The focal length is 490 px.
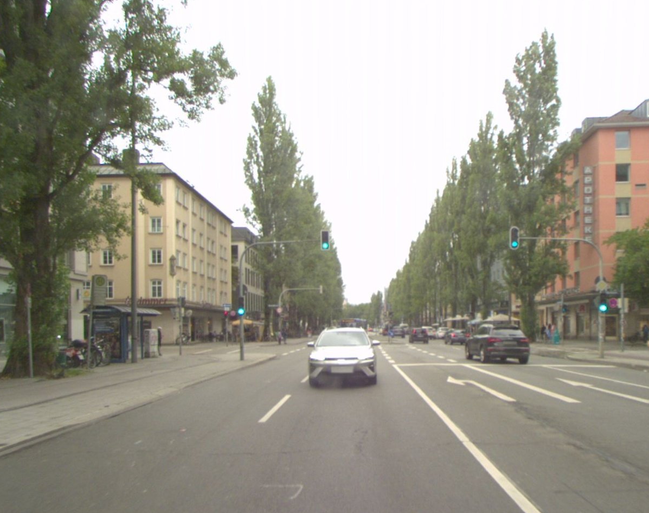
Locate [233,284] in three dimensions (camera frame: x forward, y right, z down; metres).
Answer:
(67.38, -11.94, 4.09)

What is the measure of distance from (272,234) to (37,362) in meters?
38.7

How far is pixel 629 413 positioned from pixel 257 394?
8201mm

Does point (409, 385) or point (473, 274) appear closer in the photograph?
point (409, 385)

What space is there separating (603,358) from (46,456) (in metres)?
22.3

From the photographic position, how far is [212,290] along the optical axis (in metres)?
58.7

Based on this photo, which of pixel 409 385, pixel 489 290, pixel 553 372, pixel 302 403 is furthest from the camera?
pixel 489 290

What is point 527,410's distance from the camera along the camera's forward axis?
866 cm

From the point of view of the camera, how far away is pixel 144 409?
10.6 metres

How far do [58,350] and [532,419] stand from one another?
14406 millimetres

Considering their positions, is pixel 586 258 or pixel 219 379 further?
pixel 586 258

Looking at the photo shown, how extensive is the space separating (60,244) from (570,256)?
4579cm

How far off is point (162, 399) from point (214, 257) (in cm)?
4917

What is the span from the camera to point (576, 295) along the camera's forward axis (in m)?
42.5

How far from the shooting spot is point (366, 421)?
804 centimetres

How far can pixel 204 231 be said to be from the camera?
5659 cm

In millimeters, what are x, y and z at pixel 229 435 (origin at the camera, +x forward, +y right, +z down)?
(7520, -1480, 2815)

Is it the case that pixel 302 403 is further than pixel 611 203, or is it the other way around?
pixel 611 203

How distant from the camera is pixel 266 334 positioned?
56.2 m

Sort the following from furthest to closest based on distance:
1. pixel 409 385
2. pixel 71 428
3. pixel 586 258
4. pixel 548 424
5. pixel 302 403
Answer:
pixel 586 258 > pixel 409 385 > pixel 302 403 > pixel 71 428 > pixel 548 424

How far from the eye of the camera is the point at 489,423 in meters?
7.53

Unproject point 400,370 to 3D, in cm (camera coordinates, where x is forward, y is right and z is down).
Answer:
(1722, 278, 411)

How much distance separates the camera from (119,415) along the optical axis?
9705mm
